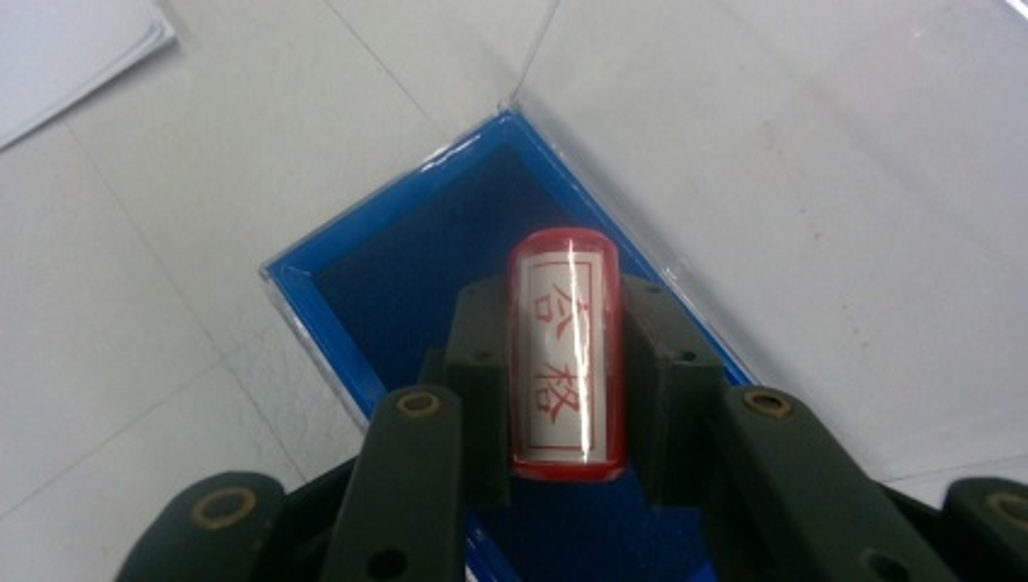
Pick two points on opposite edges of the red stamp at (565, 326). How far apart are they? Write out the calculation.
Physical span ≈ 4.2 cm
Edge pixels: (564, 228), (568, 478)
Span in pixels = sqrt((568 - 564)^2 + (478 - 228)^2) = 250 px
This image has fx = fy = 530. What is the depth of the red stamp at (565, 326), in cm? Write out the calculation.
Distance from the camera = focal length * physical span / span in pixels = 530 * 4.2 / 250 = 8.9 cm
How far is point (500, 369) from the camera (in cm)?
7.6
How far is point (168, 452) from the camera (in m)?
0.14
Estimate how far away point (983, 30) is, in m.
0.18
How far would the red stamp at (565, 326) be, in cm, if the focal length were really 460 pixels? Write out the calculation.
Distance from the camera = focal length * physical span / span in pixels = 460 * 4.2 / 250 = 7.7 cm
